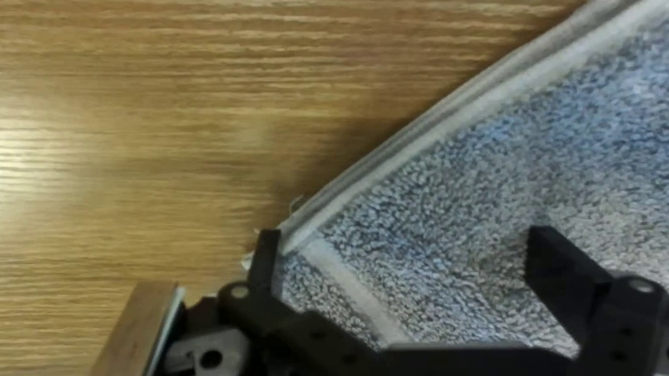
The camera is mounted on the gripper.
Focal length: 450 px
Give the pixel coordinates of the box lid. I'd need a view that shows the box lid, and this one doesn't.
